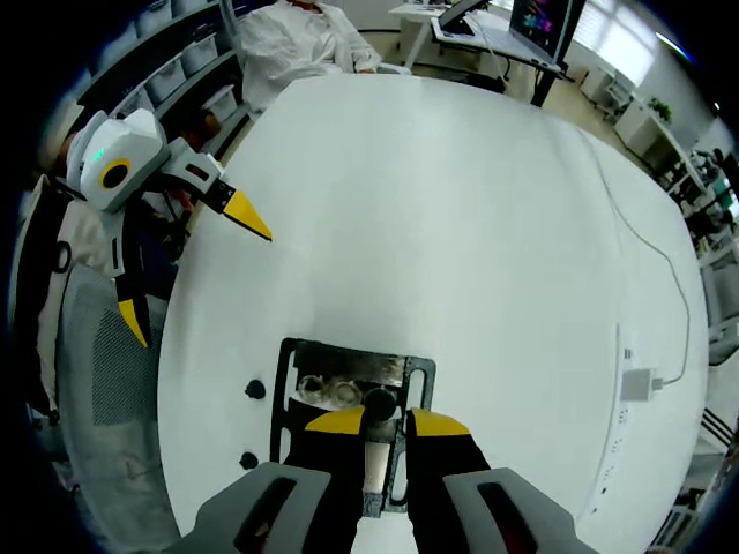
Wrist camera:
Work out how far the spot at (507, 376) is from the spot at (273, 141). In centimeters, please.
41.8
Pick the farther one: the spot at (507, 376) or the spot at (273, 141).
spot at (273, 141)
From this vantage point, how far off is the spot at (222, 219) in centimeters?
24.6
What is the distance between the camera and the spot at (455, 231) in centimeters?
23.6
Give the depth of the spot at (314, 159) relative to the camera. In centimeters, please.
26.6
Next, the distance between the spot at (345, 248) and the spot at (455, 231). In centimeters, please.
11.1
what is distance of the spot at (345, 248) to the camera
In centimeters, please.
23.1
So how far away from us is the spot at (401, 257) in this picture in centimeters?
22.8
